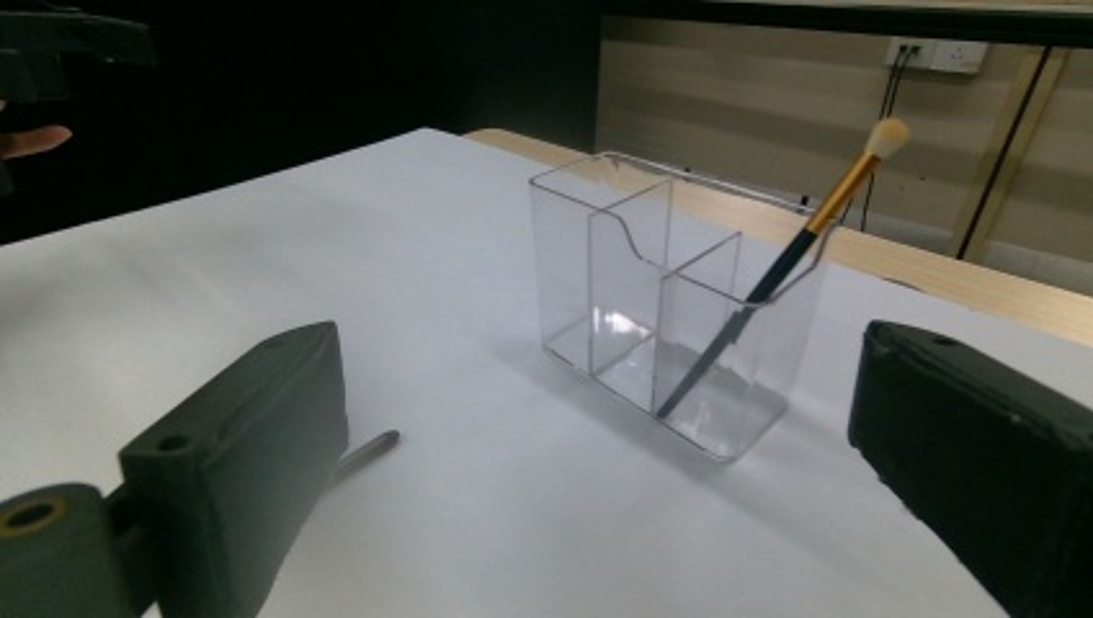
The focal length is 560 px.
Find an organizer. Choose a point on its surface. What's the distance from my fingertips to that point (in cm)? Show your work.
Where the fingertips would meet: pixel (589, 340), depth: about 11.2 cm
Organizer: pixel (648, 274), depth: about 23.2 cm
Ahead = object depth - fingertip depth = 23.2 - 11.2 = 12.0 cm
Right of the fingertips: about 3.4 cm
Down from the fingertips: about -2.1 cm
Straight-line distance = sqrt(ahead^2 + right^2 + down^2) = sqrt(12.0^2 + 3.4^2 + (-2.1)^2) = 12.6 cm
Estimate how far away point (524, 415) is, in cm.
28.0
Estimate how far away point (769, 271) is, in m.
0.233
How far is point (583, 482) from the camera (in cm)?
24.4
